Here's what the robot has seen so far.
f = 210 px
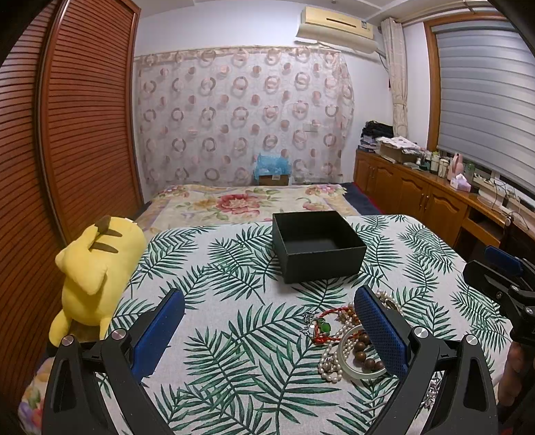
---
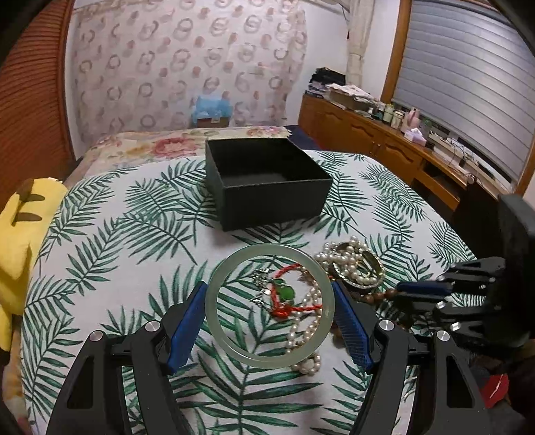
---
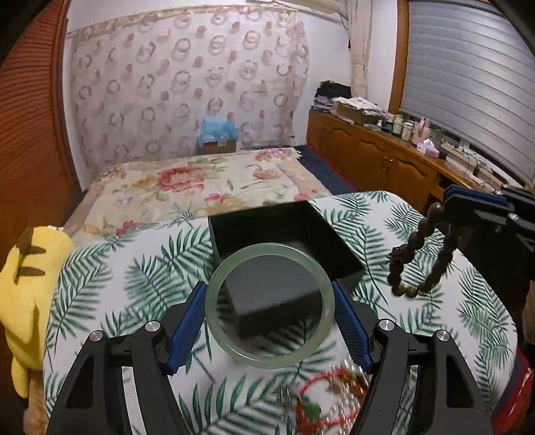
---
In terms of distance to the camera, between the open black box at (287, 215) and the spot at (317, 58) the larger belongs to the spot at (317, 58).
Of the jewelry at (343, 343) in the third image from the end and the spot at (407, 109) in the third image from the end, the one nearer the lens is the jewelry at (343, 343) in the third image from the end.
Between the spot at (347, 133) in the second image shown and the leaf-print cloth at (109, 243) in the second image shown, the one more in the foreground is the leaf-print cloth at (109, 243) in the second image shown.
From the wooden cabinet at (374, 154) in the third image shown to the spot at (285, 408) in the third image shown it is one thousand six hundred fifty-two millimetres.
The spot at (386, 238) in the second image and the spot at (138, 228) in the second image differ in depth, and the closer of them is the spot at (138, 228) in the second image.
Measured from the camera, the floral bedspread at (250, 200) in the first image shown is one thousand three hundred twenty-seven millimetres away.
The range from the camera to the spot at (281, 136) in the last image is two thousand ninety-one millimetres.
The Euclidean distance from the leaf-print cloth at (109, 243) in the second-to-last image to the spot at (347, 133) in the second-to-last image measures one thousand eight hundred nineteen millimetres.
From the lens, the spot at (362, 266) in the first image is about three hundred thirty-six millimetres away.
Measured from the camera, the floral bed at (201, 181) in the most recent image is one thousand twenty-six millimetres away.
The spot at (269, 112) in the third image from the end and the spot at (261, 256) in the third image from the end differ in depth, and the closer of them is the spot at (261, 256) in the third image from the end.
